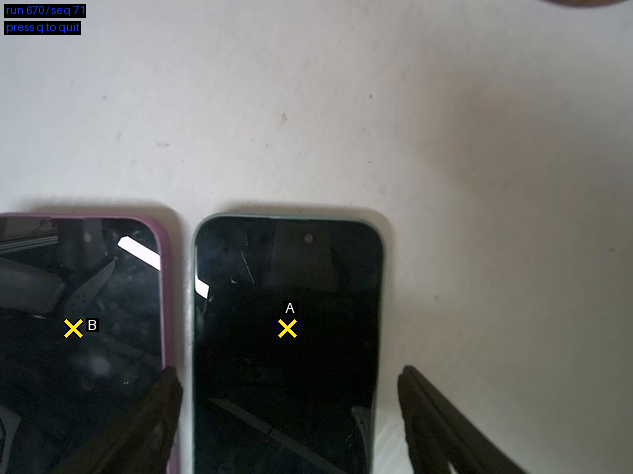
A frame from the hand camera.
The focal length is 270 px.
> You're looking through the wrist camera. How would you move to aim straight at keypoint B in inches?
Left 3.3 inches, up 0.4 inches.
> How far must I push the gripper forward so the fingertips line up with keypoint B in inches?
0.6 inches.
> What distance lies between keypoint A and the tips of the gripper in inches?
0.7 inches.
